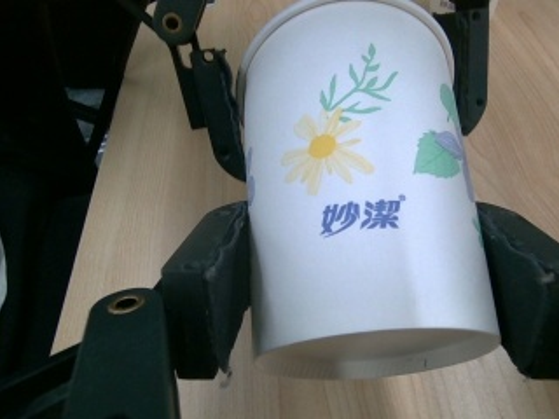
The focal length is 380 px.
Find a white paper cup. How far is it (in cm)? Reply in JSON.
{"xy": [372, 301], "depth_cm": 6.3}
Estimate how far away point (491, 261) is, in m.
0.078
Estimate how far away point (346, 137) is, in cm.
7.4
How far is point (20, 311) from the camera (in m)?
0.226
